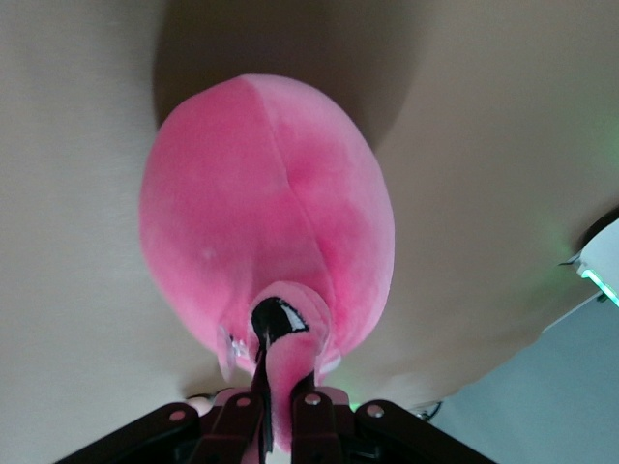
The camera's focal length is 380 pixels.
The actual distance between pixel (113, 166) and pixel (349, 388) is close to 66.7 centimetres.
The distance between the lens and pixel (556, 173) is 36.6 centimetres.
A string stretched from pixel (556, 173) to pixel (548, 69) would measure 13.6 centimetres.
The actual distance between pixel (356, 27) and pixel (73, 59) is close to 15.2 centimetres.
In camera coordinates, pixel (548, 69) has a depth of 26.6 centimetres.
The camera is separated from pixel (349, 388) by 76.5 centimetres.
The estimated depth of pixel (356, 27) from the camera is 21.2 centimetres.
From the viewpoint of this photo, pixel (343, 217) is 15.3 centimetres away.
